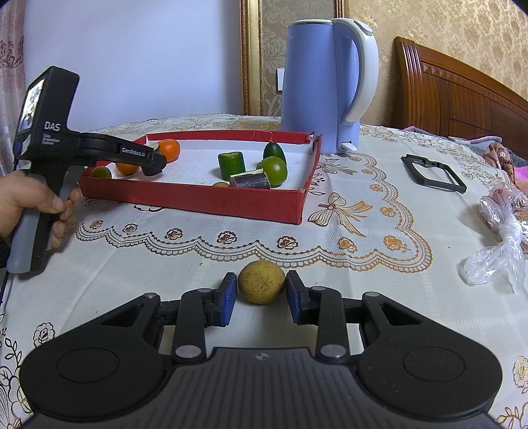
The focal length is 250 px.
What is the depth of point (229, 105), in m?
0.967
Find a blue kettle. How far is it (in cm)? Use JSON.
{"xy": [317, 86], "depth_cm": 34.4}
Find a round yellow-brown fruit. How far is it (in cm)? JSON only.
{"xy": [261, 281], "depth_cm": 14.9}
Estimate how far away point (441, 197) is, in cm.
27.3
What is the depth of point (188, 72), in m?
0.875
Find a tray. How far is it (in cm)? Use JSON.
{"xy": [198, 201], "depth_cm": 24.2}
